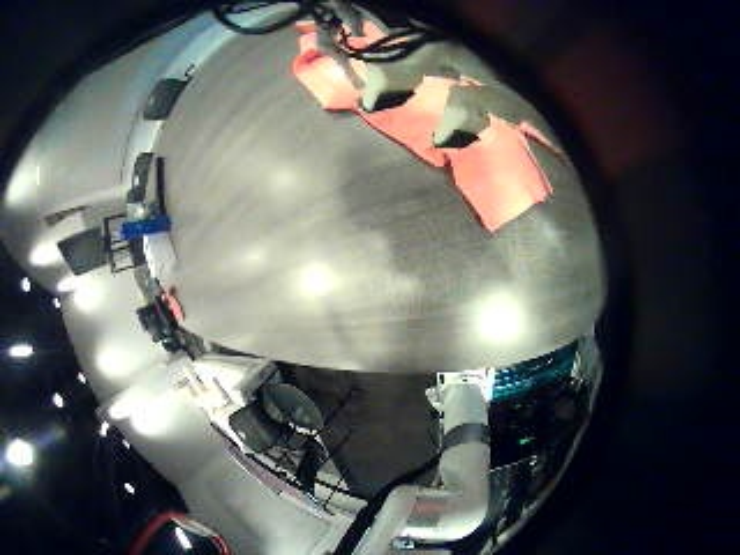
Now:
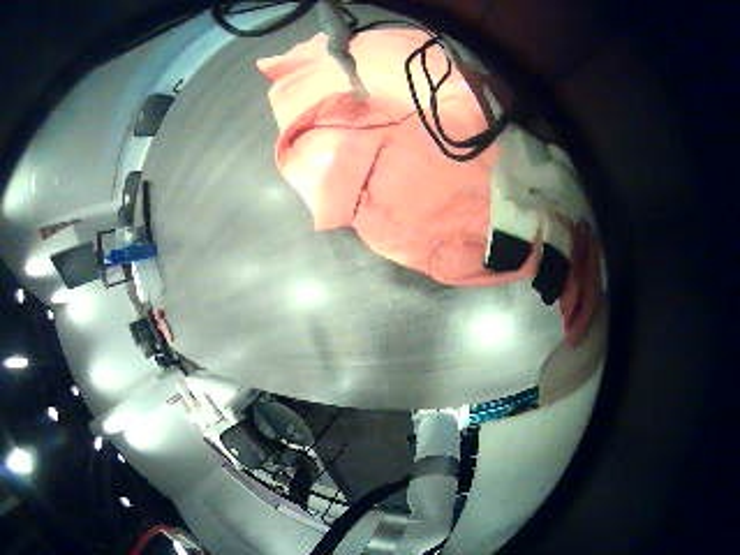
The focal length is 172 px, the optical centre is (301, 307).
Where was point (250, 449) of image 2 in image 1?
[258, 432]
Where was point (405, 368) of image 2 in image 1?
[442, 323]
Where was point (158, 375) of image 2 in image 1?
[165, 360]
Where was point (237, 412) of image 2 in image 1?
[246, 394]
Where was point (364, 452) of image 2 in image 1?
[369, 439]
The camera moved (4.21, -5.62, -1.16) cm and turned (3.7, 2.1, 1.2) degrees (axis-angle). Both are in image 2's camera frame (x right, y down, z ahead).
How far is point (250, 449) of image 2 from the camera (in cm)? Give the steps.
In image 1: (258, 432)
Lens distortion: too large to triangulate
Depth by eye ≈ 110.0 cm
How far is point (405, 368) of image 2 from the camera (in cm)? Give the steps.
In image 1: (442, 323)
Lens distortion: too large to triangulate
Depth by eye ≈ 21.8 cm
